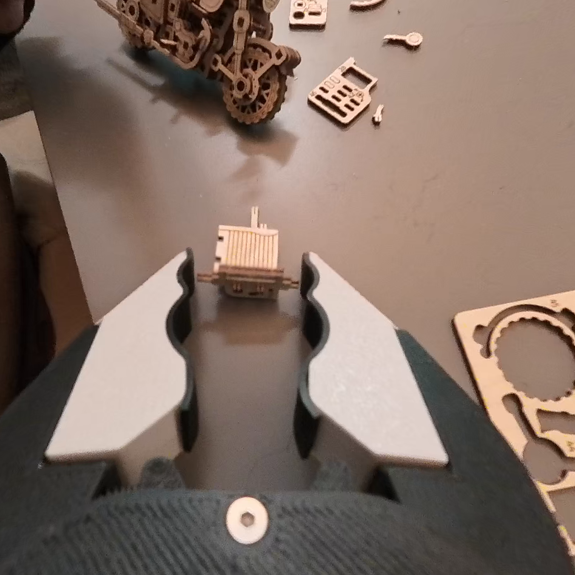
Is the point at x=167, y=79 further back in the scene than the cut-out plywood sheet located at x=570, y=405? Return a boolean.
true
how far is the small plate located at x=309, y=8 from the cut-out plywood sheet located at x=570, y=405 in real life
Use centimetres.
24.2 centimetres
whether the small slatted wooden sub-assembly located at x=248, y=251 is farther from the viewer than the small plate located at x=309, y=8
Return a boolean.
false
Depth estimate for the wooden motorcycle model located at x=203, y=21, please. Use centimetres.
15.8 centimetres
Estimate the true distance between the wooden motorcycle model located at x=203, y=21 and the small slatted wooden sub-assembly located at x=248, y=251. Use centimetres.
11.4 centimetres
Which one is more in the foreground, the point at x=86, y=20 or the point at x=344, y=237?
the point at x=344, y=237
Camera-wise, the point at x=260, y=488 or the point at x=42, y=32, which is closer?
the point at x=260, y=488
